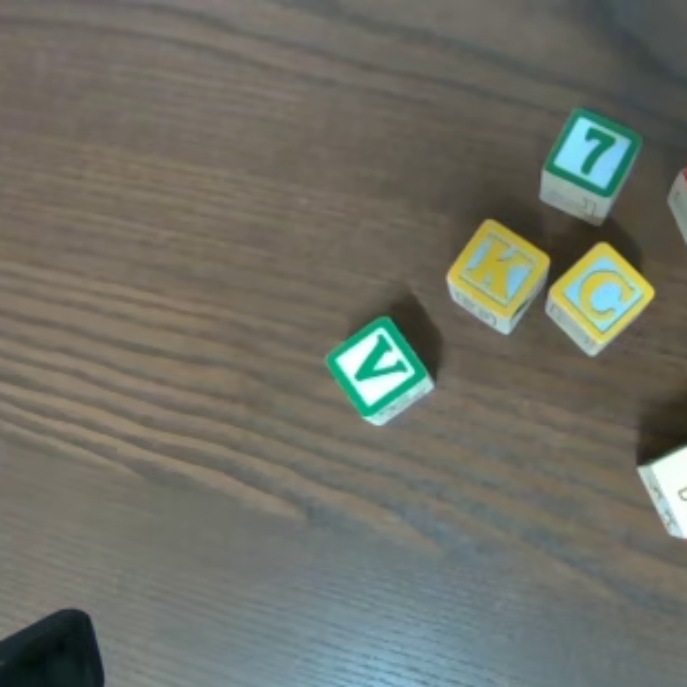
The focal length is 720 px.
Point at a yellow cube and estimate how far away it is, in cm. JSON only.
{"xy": [601, 295], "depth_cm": 27.3}
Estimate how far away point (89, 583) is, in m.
0.306
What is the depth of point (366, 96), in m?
0.324
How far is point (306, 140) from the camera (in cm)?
32.4
